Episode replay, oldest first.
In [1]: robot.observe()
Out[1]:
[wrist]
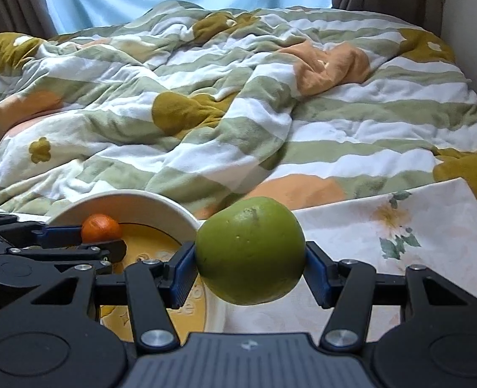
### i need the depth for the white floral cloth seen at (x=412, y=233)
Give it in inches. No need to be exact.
9 inches

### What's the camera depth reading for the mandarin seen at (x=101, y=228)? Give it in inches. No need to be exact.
9 inches

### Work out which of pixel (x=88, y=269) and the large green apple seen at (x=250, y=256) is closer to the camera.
pixel (x=88, y=269)

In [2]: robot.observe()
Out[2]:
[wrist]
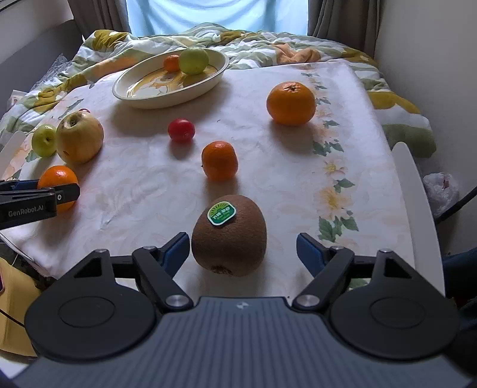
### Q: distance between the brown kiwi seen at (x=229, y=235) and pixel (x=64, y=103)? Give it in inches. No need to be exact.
20 inches

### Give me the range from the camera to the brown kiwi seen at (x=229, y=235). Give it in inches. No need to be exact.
4 inches

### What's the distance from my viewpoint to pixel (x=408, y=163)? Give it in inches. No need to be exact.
7 inches

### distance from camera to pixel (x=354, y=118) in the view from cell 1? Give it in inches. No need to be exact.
23 inches

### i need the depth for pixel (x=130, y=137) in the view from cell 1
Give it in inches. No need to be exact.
24 inches

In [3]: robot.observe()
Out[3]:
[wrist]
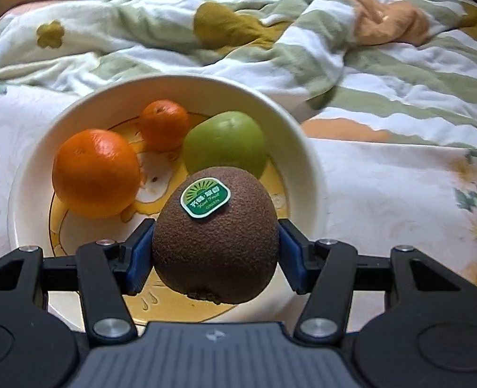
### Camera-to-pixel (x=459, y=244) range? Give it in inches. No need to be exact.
9 inches

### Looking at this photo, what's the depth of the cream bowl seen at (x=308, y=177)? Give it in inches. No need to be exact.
8 inches

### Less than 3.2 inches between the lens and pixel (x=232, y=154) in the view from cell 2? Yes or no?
no

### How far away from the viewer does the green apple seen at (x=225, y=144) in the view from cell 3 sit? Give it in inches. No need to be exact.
8 inches

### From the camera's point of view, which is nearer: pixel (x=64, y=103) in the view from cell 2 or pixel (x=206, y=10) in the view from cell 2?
pixel (x=64, y=103) in the view from cell 2

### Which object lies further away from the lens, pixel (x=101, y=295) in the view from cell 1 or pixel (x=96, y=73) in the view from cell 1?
pixel (x=96, y=73) in the view from cell 1

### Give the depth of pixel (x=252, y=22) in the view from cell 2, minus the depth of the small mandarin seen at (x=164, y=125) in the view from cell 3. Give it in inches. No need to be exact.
38 inches

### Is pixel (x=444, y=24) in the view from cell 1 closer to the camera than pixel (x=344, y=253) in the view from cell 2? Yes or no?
no

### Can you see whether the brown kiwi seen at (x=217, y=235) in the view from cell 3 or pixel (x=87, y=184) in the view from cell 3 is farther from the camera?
pixel (x=87, y=184) in the view from cell 3

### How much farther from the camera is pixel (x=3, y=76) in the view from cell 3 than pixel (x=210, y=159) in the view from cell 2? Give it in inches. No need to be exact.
14 inches

